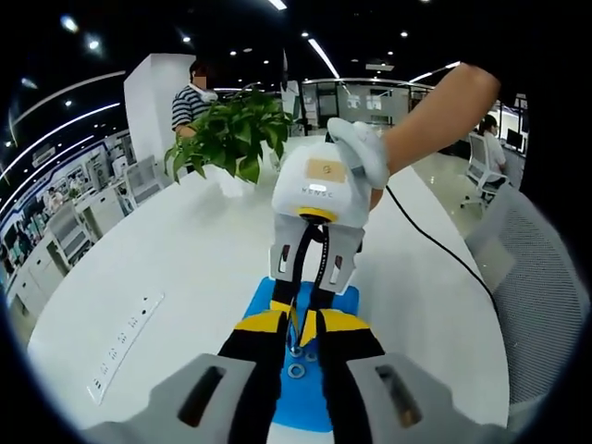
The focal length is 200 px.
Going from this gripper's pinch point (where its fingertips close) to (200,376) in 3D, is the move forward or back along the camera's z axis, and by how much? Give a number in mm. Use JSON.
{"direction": "back", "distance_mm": 75}

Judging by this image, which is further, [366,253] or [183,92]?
[183,92]

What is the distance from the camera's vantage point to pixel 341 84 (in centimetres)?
490.7

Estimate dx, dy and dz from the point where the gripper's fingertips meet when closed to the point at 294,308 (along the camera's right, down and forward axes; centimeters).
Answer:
(-0.9, 2.6, 6.4)

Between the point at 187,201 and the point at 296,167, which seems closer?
the point at 296,167

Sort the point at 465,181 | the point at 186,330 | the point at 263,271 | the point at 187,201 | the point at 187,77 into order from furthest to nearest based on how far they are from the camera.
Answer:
the point at 465,181
the point at 187,77
the point at 187,201
the point at 263,271
the point at 186,330

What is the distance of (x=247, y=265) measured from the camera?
0.34m

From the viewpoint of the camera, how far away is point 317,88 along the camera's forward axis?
16.760 ft

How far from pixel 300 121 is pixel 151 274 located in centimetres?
180.8

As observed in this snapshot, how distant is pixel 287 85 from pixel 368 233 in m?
1.85

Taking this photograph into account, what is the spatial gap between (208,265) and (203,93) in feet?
4.07

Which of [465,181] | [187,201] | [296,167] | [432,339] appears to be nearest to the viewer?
[296,167]

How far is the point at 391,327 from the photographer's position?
20.9 centimetres

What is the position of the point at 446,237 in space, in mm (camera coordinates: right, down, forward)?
(315, 31, 337)

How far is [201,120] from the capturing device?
471mm

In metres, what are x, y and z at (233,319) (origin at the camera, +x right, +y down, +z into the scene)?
(-0.096, 0.139, 0.245)

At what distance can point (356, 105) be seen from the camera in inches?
204.17

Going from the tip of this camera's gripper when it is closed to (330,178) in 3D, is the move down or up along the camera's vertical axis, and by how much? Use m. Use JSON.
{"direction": "up", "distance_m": 0.086}

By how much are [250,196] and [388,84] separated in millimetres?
6415

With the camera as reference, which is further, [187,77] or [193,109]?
[187,77]

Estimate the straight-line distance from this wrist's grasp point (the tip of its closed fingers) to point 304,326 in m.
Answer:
0.07

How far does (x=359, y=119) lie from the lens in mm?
5351

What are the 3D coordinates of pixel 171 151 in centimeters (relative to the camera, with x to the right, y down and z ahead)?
(-37.2, -20.7, 44.9)

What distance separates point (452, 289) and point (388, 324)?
0.13 meters

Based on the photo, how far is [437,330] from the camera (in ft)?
0.60

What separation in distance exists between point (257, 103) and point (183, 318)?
55.9 centimetres

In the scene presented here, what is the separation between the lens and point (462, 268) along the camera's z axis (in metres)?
0.26
